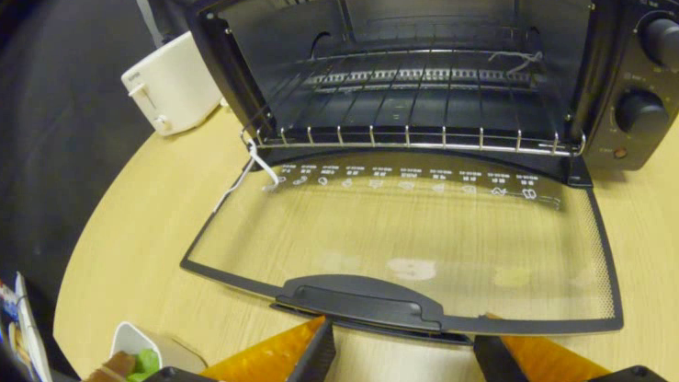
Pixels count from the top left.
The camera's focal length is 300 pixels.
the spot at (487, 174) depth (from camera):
20.3 cm
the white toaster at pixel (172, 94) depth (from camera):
35.8 cm
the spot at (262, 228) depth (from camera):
23.3 cm
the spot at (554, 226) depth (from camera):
15.4 cm
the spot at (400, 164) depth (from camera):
23.7 cm
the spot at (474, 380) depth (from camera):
11.0 cm
